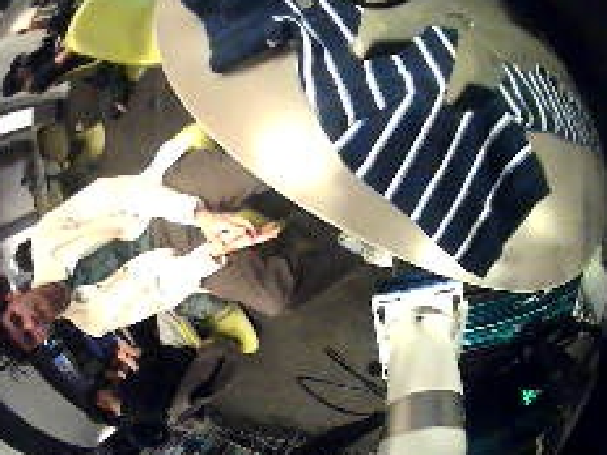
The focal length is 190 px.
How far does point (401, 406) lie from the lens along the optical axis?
13.5cm

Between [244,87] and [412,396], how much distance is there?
357 millimetres

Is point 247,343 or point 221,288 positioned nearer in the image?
point 221,288

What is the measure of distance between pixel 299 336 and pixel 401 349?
1219 mm

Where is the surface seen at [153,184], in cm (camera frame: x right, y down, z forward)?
(-42.4, -13.8, 46.0)

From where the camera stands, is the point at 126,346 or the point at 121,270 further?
the point at 126,346

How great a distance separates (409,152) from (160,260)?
67.5cm

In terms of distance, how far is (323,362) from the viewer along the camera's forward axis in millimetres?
1250

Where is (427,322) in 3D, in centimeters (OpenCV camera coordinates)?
(16.9, 11.9, 22.1)

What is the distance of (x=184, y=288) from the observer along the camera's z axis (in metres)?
0.519

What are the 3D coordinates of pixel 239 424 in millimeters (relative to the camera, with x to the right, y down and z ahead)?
(-943, 3321, 2157)

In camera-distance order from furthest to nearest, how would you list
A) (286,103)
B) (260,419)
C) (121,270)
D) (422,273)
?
(260,419)
(121,270)
(422,273)
(286,103)

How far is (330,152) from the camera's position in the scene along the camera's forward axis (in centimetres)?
17.5

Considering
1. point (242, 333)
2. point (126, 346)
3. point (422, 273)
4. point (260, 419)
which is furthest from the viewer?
point (260, 419)

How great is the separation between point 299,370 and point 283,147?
66.51 inches

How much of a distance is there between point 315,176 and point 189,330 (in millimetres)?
1190

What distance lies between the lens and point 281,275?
1.754 ft

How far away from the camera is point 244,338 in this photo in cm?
124.4

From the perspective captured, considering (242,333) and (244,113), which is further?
(242,333)

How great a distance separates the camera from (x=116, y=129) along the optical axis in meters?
1.294

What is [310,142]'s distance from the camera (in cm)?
17.7

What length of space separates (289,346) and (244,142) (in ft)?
4.879

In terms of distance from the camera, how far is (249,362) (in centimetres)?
150.9
